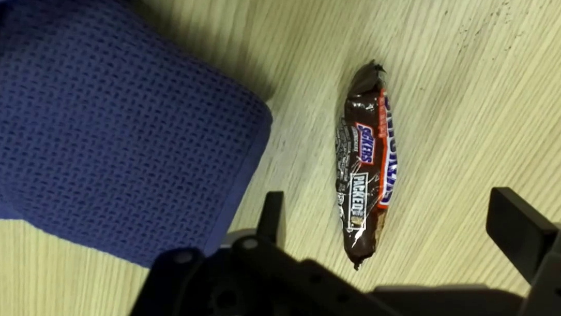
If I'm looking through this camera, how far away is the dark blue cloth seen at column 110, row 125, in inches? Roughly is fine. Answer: I'd estimate 7 inches.
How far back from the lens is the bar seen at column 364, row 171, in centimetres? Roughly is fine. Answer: That's 22 centimetres.
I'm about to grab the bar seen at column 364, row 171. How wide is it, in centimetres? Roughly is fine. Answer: Around 3 centimetres across.
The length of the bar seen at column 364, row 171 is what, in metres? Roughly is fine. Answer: I'd put the bar seen at column 364, row 171 at 0.12 metres.
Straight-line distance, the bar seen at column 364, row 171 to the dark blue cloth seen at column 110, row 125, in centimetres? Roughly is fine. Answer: About 13 centimetres.
